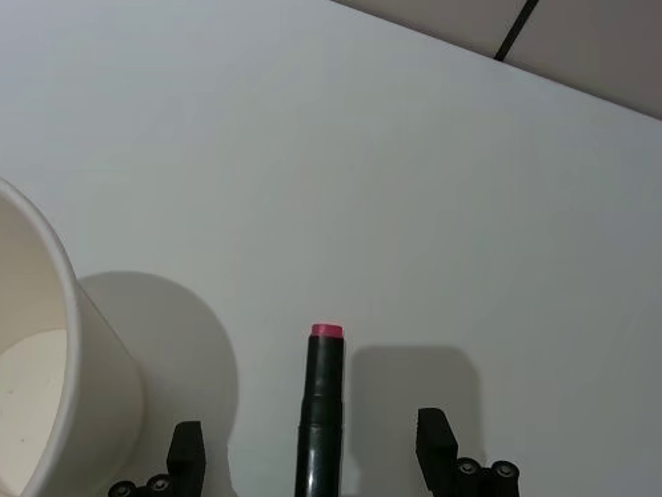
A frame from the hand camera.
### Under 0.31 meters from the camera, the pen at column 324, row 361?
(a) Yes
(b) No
a

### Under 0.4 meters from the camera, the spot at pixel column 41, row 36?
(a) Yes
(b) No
a

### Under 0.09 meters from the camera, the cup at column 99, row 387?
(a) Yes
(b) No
b

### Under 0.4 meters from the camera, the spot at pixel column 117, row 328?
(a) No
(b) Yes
b

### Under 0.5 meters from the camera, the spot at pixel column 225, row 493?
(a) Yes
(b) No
a

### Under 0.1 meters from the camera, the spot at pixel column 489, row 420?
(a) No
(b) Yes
a

